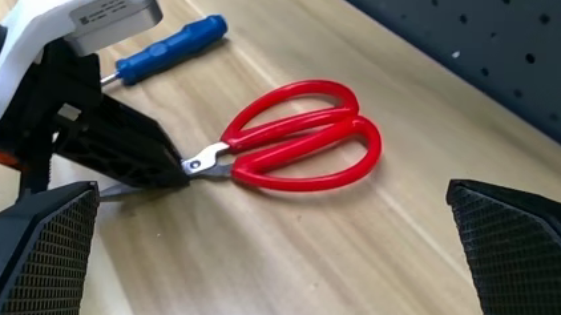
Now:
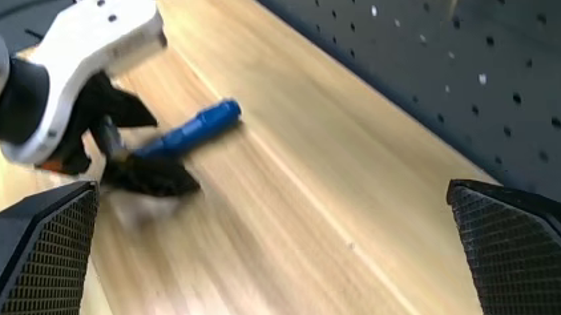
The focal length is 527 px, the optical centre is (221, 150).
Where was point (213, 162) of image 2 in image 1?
[197, 75]
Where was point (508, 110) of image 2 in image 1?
[496, 14]
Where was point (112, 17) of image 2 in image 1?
moved
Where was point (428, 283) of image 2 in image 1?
[410, 180]
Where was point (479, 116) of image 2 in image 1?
[466, 25]
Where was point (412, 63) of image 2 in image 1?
out of view
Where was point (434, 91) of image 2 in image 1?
[422, 5]
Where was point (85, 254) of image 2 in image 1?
on the gripper
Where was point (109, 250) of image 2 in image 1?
hidden
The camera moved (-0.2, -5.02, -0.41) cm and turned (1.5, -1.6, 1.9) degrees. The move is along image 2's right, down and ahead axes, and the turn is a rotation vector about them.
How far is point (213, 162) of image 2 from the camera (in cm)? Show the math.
Match in image 1: (197, 75)
Lens distortion: small
Without the rotation = (197, 75) rotated by (-1.5, 1.6, -1.9) degrees = (210, 90)
Shift in y = 90 - 162 = -72 px
Pixels from centre = 90 - 150 = -60 px
Depth = (focal length * move down - pixels from centre * move ahead) / shift = (527 * (-5.02) - (-60) * (-0.41)) / (-72) = (-2645.54 - 24.6) / (-72) = -2670.14 / (-72) = 37.1 cm
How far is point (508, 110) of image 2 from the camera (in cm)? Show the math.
Match in image 1: (496, 14)
Lens distortion: small
Without the rotation = (496, 14) rotated by (-1.5, 1.6, -1.9) degrees = (509, 17)
Shift in y = 17 - 110 = -93 px
Pixels from centre = 17 - 150 = -133 px
Depth = (focal length * move down - pixels from centre * move ahead) / shift = (527 * (-5.02) - (-133) * (-0.41)) / (-93) = (-2645.54 - 54.53) / (-93) = -2700.07 / (-93) = 29.0 cm
